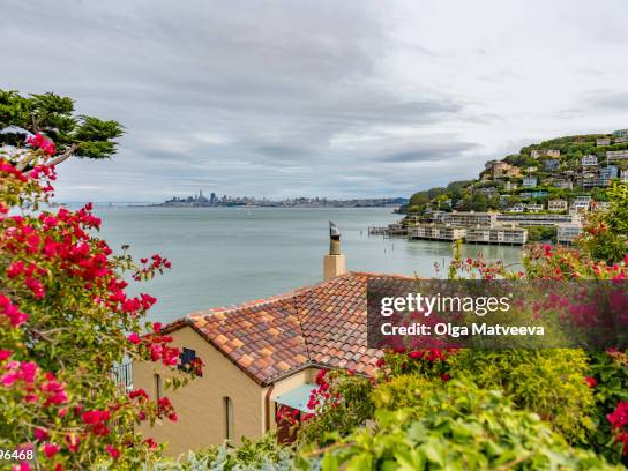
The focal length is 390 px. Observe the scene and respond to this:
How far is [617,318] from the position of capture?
3.56m

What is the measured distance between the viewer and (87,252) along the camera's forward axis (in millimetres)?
3422

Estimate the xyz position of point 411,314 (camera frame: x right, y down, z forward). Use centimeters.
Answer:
(108, 88, 433)

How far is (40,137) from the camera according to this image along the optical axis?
12.5 feet

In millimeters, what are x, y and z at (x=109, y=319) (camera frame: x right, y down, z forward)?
(-1995, 816, 3720)

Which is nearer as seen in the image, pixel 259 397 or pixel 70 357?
pixel 70 357

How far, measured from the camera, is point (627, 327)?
137 inches

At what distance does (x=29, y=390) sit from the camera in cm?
229

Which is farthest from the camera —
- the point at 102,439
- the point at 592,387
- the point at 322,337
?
the point at 322,337

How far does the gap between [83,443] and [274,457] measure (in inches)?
98.3

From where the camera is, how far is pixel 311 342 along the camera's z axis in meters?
10.7

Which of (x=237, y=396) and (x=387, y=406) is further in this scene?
(x=237, y=396)

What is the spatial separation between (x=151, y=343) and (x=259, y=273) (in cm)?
6002

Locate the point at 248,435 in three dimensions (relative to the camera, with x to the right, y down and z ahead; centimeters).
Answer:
(-155, 474, 912)

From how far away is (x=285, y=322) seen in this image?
1148cm

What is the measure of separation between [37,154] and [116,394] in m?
2.45

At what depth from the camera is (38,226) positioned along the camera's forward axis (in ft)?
12.1

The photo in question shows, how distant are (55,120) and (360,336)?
1972cm

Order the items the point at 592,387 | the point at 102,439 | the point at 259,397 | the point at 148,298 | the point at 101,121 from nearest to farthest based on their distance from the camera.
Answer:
the point at 102,439, the point at 592,387, the point at 148,298, the point at 259,397, the point at 101,121

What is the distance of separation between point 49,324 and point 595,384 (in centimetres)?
477

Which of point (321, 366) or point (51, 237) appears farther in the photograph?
point (321, 366)

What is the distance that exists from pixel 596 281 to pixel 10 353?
509 centimetres

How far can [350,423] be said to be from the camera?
15.5 ft
